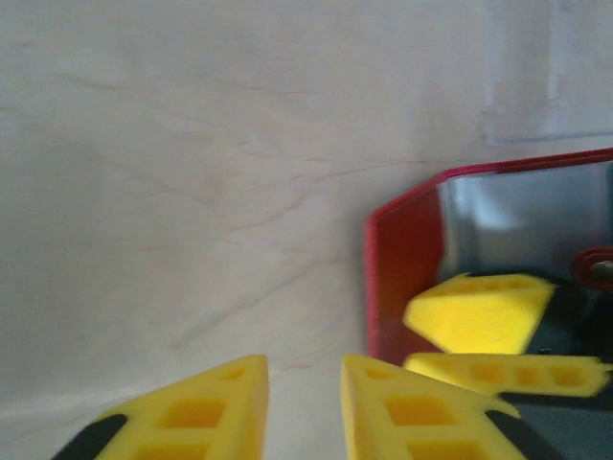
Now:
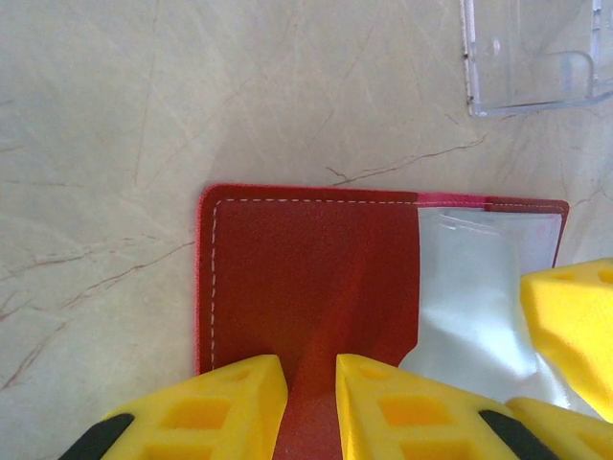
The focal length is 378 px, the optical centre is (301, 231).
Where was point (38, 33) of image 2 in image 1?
[334, 70]
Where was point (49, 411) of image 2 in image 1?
[300, 227]
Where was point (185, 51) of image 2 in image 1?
[374, 85]
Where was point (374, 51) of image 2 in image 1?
[443, 100]
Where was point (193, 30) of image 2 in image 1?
[378, 77]
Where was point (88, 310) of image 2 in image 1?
[322, 185]
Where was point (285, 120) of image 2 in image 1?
[404, 124]
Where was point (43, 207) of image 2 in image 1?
[319, 135]
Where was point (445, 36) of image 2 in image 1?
[476, 100]
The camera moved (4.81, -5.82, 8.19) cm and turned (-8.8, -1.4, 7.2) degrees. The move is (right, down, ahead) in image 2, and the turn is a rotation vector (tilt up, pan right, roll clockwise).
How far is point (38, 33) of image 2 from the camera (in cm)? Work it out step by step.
In image 1: (334, 70)
Lens distortion: small
Corrected for the turn = (334, 70) rotated by (8.8, 1.4, -7.2) degrees = (320, -8)
Disparity in x = 320 - 38 = 282 px
Pixels from centre = 320 - 301 = 19 px
Depth = (focal length × move right - pixels from centre × move ahead) / disparity = (378 × 4.81 - 19 × 8.19) / 282 = (1818.18 - 155.61) / 282 = 1662.57 / 282 = 5.9 cm
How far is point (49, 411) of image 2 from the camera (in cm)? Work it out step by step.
In image 1: (300, 227)
Lens distortion: small
Corrected for the turn = (300, 227) rotated by (8.8, 1.4, -7.2) degrees = (305, 168)
Disparity in x = 305 - 49 = 256 px
Pixels from centre = 305 - 301 = 4 px
Depth = (focal length × move right - pixels from centre × move ahead) / disparity = (378 × 4.81 - 4 × 8.19) / 256 = (1818.18 - 32.76) / 256 = 1785.42 / 256 = 7.0 cm
